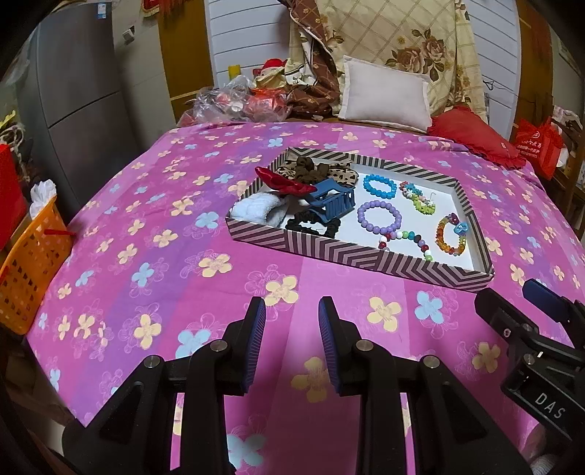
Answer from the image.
(1) Is the spot at pixel x=278, y=162 farther from the camera than the black scrunchie @ x=313, y=225, or is it the other way around?
Solution: the spot at pixel x=278, y=162
(2) Judging by depth only, is the spot at pixel x=456, y=316 nearer to the viewer than the pink flowered bedspread @ x=153, y=234? Write 1 for yes and 0 for no.
Solution: 1
(3) From this vantage point, how far off is the white fluffy scrunchie @ x=257, y=210? Report lengths in centimeters.
Solution: 25.1 centimetres
(4) Estimate the camera's range to the shallow tray @ x=350, y=253. Report lengths in centimeters.
Solution: 23.0 centimetres
(5) The red bow @ x=283, y=181 — depth? Report lengths in centimeters.
Solution: 26.7 centimetres
(6) Q: distance between the spot at pixel x=257, y=280 and the shallow tray @ x=350, y=253? Report lengths in centimeters.
Solution: 10.5 centimetres
(7) depth from camera for the spot at pixel x=135, y=108
Report lengths in centimeters.
Solution: 109.8 centimetres
(8) is the spot at pixel x=231, y=251 nearer to camera compared to the spot at pixel x=252, y=99
Write 1 for yes and 0 for no.
Solution: 1
